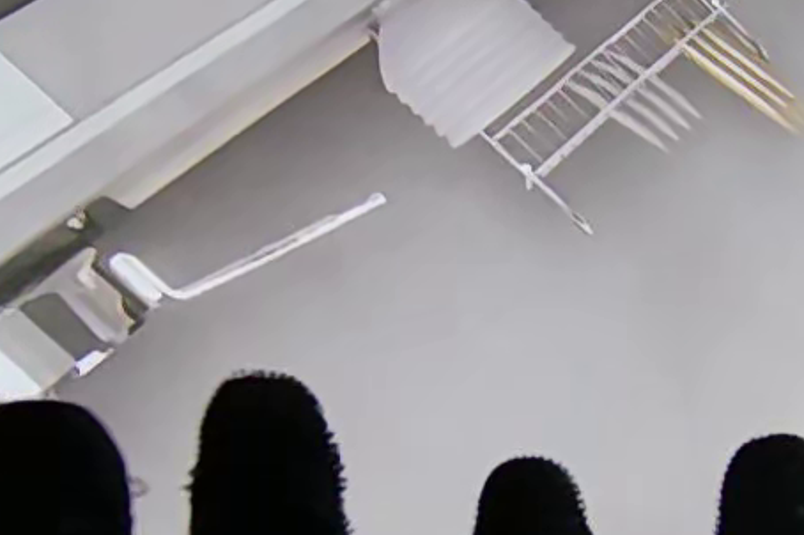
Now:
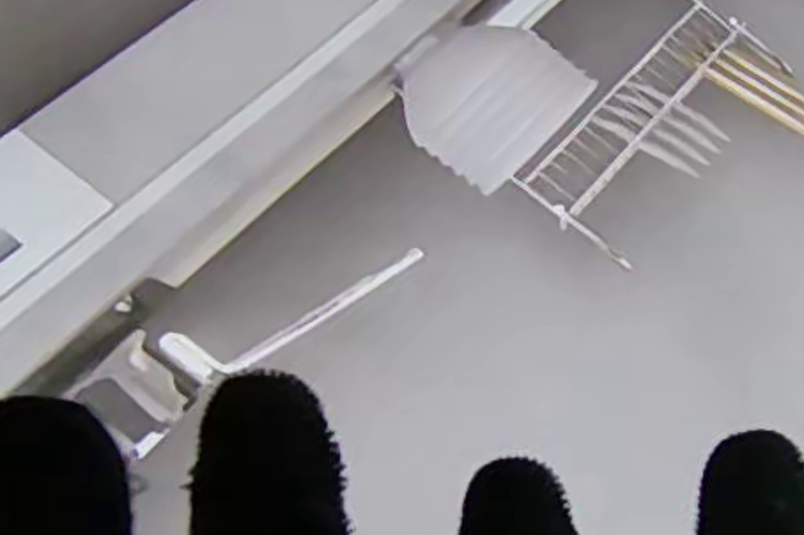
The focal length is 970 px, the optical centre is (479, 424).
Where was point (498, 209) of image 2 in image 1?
[464, 162]
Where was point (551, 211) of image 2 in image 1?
[518, 170]
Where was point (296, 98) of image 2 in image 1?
[270, 32]
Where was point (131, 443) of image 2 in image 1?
[74, 361]
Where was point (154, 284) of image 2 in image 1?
[109, 203]
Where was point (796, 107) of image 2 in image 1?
[769, 92]
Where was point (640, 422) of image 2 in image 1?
[588, 386]
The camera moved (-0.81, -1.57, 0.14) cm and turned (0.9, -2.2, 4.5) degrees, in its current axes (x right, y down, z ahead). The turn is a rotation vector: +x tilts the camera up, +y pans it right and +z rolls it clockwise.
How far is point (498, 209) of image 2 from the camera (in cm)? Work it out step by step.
In image 1: (464, 162)
Lens distortion: small
Without the rotation = (464, 162) rotated by (-0.9, 2.2, -4.5) degrees = (481, 179)
Parallax in y = 179 − 209 = -30 px
Pixels from centre = 179 − 424 = -245 px
Depth = (focal length × move down − pixels from centre × move ahead) / parallax = (970 × (-1.57) − (-245) × 0.14) / (-30) = (-1522.9 − (-34.3)) / (-30) = -1488.6 / (-30) = 49.6 cm
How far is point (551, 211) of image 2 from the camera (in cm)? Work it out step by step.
In image 1: (518, 170)
Lens distortion: small
Without the rotation = (518, 170) rotated by (-0.9, 2.2, -4.5) degrees = (536, 182)
Parallax in y = 182 − 211 = -29 px
Pixels from centre = 182 − 424 = -242 px
Depth = (focal length × move down − pixels from centre × move ahead) / parallax = (970 × (-1.57) − (-242) × 0.14) / (-29) = (-1522.9 − (-33.88)) / (-29) = -1489.02 / (-29) = 51.3 cm
